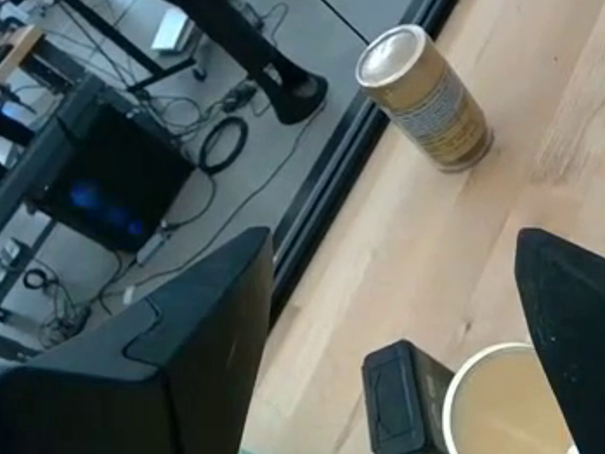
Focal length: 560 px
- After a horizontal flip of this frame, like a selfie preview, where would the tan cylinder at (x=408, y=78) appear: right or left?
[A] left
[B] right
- A
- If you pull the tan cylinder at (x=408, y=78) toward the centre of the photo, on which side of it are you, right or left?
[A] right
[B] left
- B
